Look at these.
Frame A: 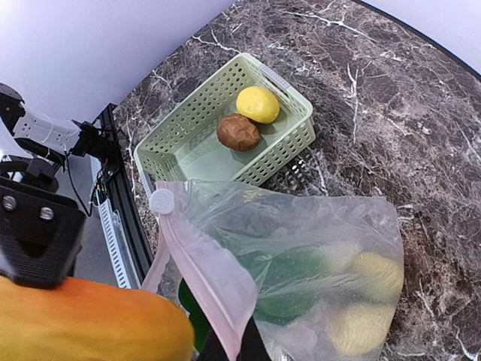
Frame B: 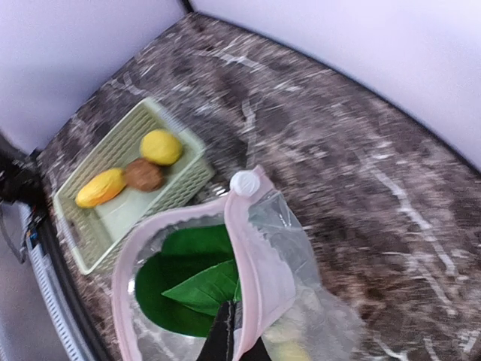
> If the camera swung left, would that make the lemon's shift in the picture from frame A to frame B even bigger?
No.
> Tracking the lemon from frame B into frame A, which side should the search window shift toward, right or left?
Right.
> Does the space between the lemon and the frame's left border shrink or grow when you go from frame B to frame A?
Grow.
